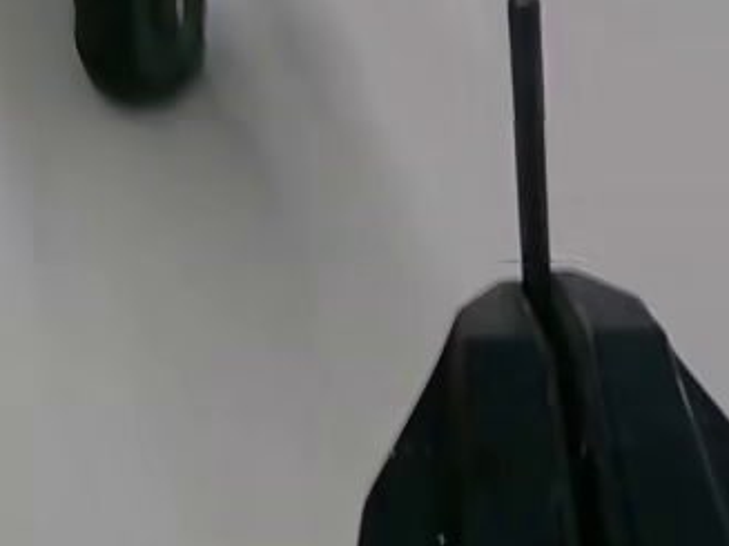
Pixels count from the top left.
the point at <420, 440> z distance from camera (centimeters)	7.2
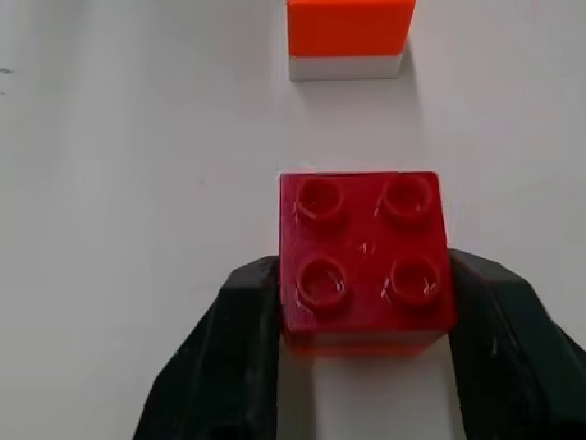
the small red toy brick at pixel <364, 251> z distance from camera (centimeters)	8.7
